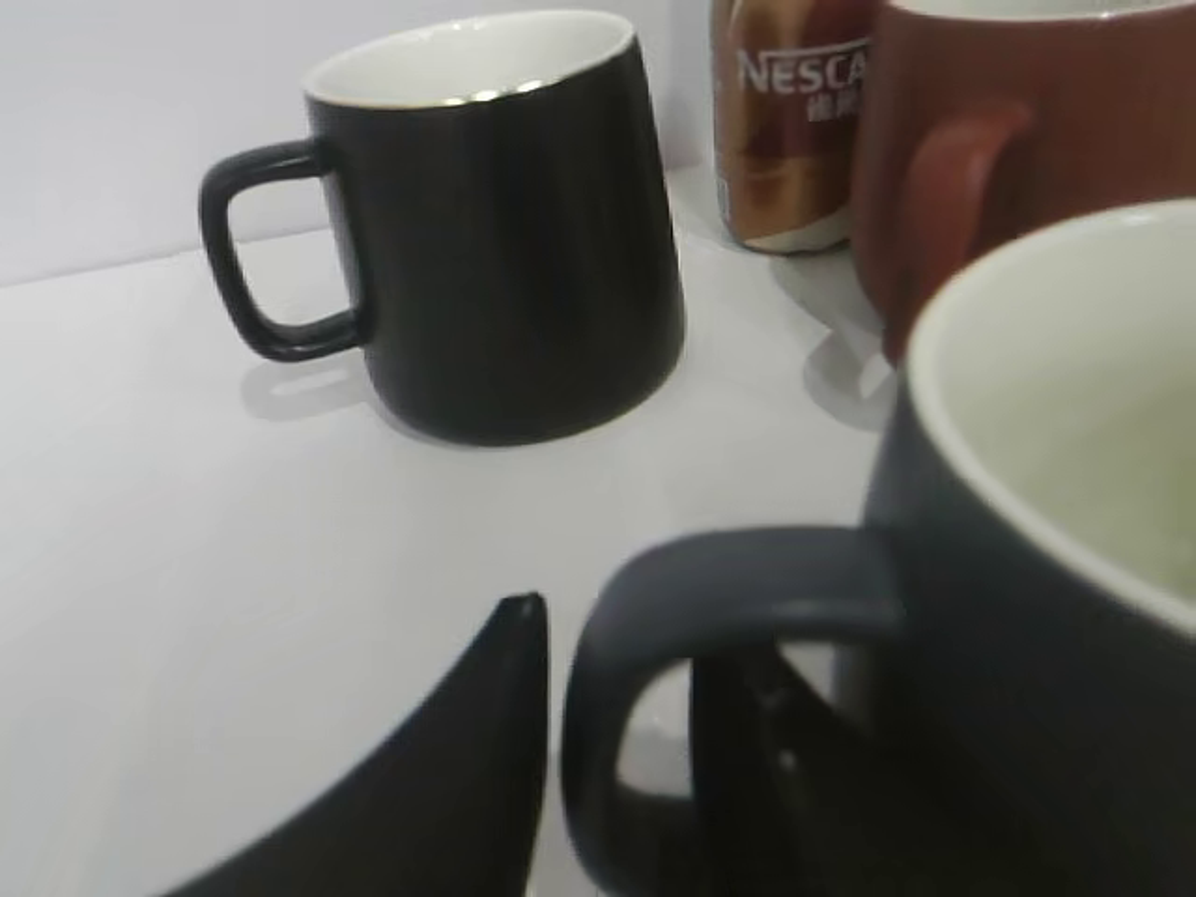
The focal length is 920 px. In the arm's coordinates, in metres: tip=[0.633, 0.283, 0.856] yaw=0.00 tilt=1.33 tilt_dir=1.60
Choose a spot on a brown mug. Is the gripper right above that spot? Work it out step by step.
Brown mug: pixel (1019, 116)
Spot straight below the gripper: (640, 837)
Offset right in the image ≈ 0.086 m
Offset up in the image ≈ 0.114 m
Image right, in the arm's axes = (cos(yaw), sin(yaw)) = (cos(0.00), sin(0.00)) = (1.000, 0.000)
Image up, in the arm's axes = (-sin(yaw), cos(yaw)) = (0.000, 1.000)
Move = offset right × image right + offset up × image up = 0.086 × (1.000, 0.000) + 0.114 × (0.000, 1.000) = (0.086, 0.114) m
Goal = tip + move = (0.633, 0.283) + (0.086, 0.114) = (0.719, 0.397) m
Length of the move = √(0.086² + 0.114²) = 0.143 m
Lined up (within 0.02 m)? 0.143 ≥ 0.02, so no
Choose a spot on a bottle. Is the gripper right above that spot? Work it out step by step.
Bottle: pixel (791, 56)
Spot straight below the gripper: (640, 837)
Offset right in the image ≈ 0.054 m
Offset up in the image ≈ 0.201 m
Image right, in the arm's axes = (cos(yaw), sin(yaw)) = (cos(0.00), sin(0.00)) = (1.000, 0.000)
Image up, in the arm's axes = (-sin(yaw), cos(yaw)) = (0.000, 1.000)
Move = offset right × image right + offset up × image up = 0.054 × (1.000, 0.000) + 0.201 × (0.000, 1.000) = (0.054, 0.201) m
Goal = tip + move = (0.633, 0.283) + (0.054, 0.201) = (0.687, 0.484) m
Length of the move = √(0.054² + 0.201²) = 0.208 m
Lined up (within 0.02 m)? 0.208 ≥ 0.02, so no
